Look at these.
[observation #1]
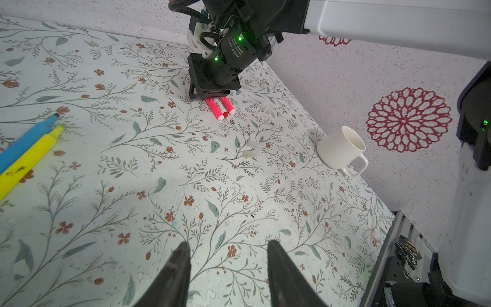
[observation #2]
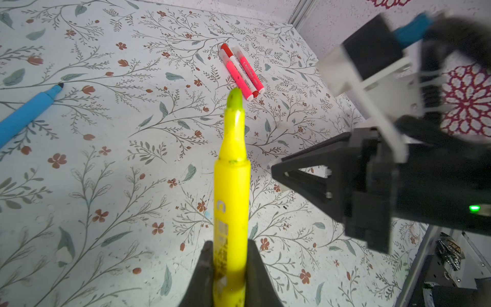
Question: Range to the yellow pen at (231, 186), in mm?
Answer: 64 mm

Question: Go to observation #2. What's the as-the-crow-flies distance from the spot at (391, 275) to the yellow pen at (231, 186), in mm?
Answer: 426 mm

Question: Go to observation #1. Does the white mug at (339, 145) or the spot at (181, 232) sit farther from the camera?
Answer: the white mug at (339, 145)

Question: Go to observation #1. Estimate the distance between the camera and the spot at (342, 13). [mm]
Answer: 178 mm

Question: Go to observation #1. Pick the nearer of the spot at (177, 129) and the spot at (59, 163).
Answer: the spot at (59, 163)

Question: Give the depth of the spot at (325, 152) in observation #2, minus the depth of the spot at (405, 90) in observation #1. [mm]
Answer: -331 mm

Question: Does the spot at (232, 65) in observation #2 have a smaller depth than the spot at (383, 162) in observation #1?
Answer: yes

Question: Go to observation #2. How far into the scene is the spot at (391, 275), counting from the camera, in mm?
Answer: 309 mm

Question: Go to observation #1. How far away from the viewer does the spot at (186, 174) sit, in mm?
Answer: 296 mm

